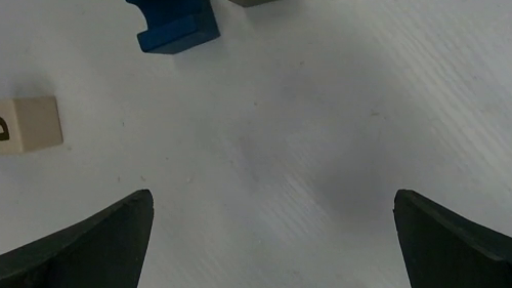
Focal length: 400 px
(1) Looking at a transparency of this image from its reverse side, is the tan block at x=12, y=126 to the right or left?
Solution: right
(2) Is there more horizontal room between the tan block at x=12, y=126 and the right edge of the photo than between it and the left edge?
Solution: yes
